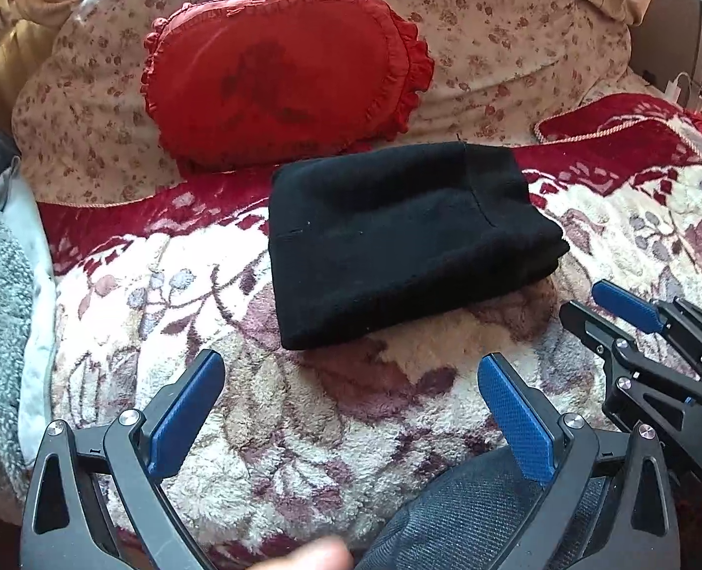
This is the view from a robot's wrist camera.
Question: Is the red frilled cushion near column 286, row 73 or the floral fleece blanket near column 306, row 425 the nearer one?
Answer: the floral fleece blanket

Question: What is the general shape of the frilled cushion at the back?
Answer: A rounded oval

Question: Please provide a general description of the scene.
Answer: A folded black fabric item rests on a plush, patterned cover, with a red cushion and a floral-printed fabric behind it. Black gripper parts with blue pads extend into the foreground, and part of a person is visible at the bottom edge.

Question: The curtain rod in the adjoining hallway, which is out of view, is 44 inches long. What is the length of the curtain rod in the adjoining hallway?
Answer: The curtain rod in the adjoining hallway is 44 inches long.

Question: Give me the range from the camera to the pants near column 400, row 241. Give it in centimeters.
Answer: around 18.6cm

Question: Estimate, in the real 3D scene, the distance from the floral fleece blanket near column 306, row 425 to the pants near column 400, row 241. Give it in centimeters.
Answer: around 12.6cm

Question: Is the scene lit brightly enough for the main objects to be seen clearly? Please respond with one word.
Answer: Yes

